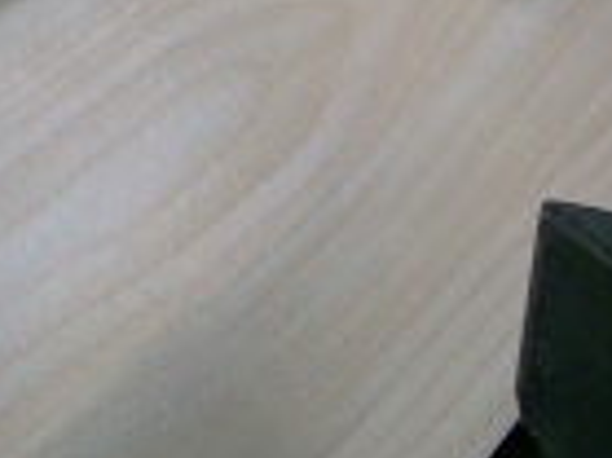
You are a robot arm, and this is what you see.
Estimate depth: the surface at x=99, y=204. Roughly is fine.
about 13 cm
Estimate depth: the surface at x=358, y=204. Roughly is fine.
about 15 cm
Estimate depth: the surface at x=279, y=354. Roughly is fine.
about 13 cm
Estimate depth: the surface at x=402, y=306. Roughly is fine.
about 14 cm
